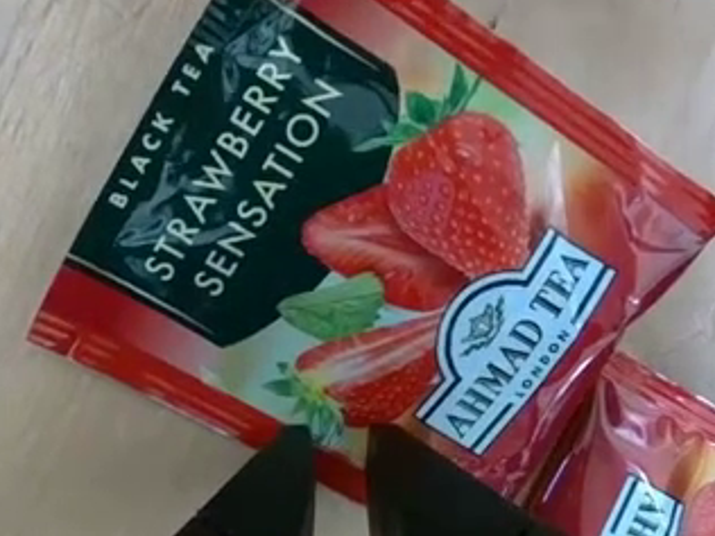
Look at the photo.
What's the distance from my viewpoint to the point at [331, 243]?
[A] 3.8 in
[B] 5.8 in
[A]
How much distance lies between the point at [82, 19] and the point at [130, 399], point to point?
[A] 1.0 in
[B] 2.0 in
[B]
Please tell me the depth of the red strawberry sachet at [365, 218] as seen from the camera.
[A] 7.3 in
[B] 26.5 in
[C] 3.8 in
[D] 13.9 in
[C]
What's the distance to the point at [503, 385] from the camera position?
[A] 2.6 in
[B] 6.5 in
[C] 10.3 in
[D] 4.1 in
[D]
